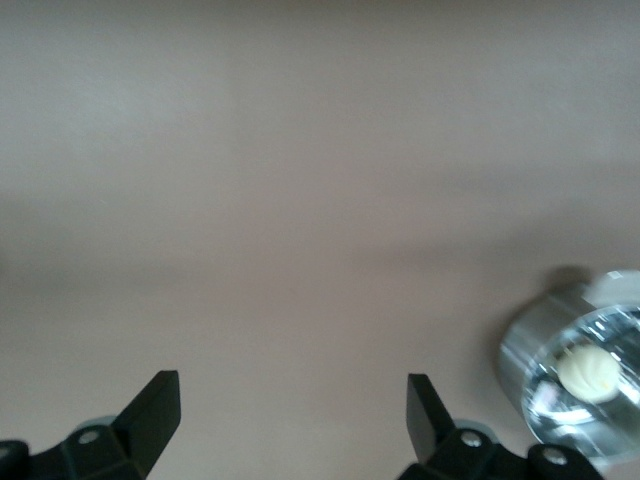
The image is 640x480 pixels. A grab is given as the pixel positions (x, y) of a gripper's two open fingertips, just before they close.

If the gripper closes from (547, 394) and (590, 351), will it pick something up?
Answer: No

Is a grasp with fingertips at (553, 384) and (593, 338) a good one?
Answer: No

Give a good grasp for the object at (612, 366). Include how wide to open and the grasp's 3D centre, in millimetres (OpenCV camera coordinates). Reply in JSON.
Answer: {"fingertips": [[559, 388], [611, 350]], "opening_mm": 90, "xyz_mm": [385, 188, 561]}

